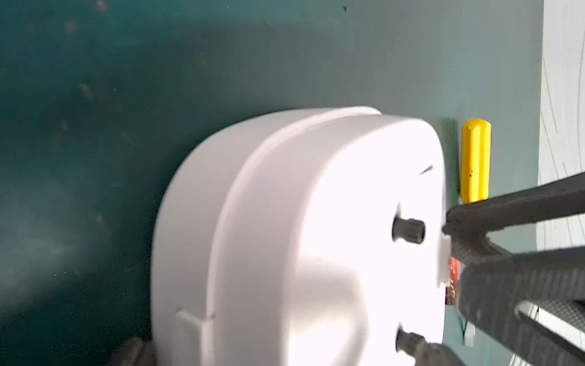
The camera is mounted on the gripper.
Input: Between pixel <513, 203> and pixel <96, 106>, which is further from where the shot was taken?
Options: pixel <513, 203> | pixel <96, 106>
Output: pixel <513, 203>
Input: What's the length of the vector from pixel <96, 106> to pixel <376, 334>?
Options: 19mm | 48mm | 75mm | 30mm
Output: 75mm
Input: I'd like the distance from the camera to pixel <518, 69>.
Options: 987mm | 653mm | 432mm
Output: 432mm
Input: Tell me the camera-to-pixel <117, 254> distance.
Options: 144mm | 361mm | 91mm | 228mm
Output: 91mm
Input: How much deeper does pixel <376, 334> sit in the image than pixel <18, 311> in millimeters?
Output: 27mm.
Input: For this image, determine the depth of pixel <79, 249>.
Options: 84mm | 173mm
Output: 84mm
